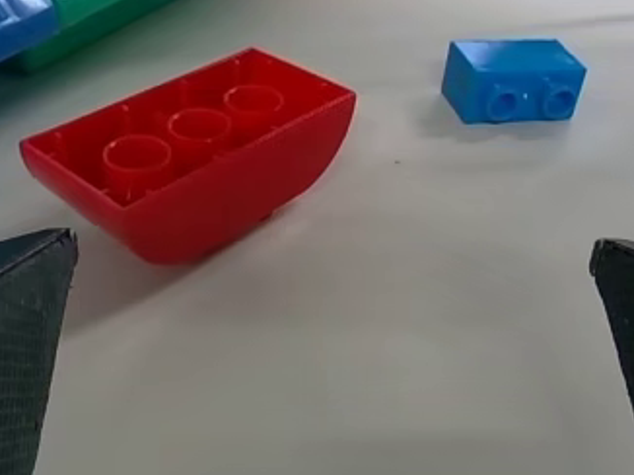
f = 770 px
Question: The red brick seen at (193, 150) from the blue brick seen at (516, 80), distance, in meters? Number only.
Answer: 0.097

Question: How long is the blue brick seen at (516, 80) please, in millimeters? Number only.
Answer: 38

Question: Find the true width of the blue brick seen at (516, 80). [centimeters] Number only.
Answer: 2.4

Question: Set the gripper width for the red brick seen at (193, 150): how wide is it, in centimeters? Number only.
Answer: 3.7

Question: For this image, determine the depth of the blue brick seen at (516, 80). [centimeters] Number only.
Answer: 20.4

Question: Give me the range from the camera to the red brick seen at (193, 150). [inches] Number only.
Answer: 6.1

